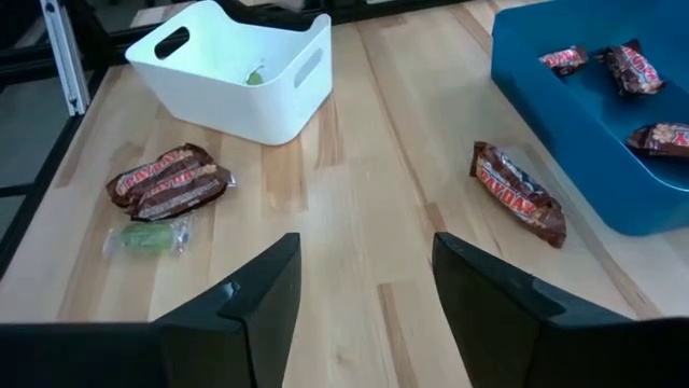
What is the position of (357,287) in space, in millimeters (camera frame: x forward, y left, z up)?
(266, -11, -72)

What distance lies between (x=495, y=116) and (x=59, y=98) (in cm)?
56.5

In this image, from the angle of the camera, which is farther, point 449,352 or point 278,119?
point 278,119

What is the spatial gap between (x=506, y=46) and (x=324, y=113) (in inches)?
7.85

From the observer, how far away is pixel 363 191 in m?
0.322

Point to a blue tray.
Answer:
[582,102]

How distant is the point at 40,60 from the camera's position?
0.516 metres

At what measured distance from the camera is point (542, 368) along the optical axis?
0.062 metres

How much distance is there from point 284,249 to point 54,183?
405mm

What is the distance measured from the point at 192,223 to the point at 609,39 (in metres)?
0.499

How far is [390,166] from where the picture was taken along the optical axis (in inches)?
13.29

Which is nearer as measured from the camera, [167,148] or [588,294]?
[588,294]

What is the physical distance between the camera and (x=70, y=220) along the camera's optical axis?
336mm

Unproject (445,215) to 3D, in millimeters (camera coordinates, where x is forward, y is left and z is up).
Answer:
(297, -85, -19)

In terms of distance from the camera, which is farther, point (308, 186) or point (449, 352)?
point (308, 186)

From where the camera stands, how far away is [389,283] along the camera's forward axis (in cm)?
26.5

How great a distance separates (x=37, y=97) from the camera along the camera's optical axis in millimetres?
491

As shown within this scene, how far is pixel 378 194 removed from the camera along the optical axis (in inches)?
12.51
